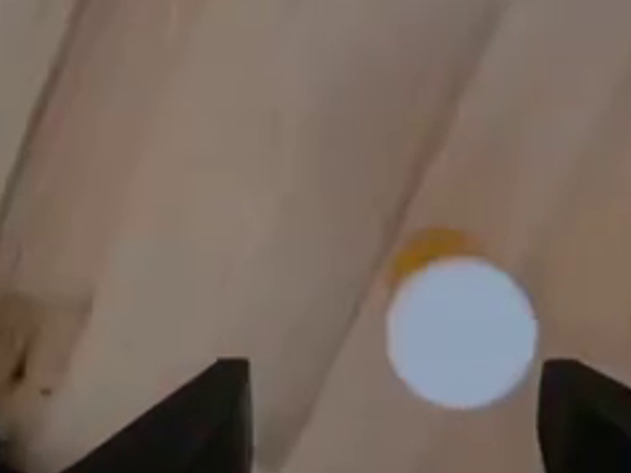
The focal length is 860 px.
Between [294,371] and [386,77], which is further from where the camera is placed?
[294,371]

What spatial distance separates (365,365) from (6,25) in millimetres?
180

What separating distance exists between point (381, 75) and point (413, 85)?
1.2cm

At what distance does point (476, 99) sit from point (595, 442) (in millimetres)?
230

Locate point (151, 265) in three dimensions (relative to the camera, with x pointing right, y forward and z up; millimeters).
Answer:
(-61, 321, -11)

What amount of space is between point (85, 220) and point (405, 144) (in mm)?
121

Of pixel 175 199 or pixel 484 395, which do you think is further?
pixel 175 199

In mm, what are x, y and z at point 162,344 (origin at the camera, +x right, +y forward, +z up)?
(-58, 326, -41)

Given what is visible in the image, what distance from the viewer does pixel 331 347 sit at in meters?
0.324

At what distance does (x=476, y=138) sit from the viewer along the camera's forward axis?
1.006 feet

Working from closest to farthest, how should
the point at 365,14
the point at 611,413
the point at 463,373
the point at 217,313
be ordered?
1. the point at 611,413
2. the point at 463,373
3. the point at 365,14
4. the point at 217,313

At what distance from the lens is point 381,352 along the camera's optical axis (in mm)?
323

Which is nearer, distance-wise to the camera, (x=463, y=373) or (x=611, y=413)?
(x=611, y=413)

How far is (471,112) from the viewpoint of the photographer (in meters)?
0.305

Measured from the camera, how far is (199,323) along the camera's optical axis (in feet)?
1.064

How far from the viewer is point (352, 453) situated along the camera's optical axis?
331mm

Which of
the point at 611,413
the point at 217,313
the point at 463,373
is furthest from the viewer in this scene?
the point at 217,313

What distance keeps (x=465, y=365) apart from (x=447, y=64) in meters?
0.111

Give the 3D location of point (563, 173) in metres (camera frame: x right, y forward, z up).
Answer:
(0.090, 0.307, 0.023)

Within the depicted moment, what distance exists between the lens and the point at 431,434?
0.328 meters

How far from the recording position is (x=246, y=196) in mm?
314

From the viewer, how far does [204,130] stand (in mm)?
311

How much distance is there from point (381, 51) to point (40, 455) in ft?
0.668
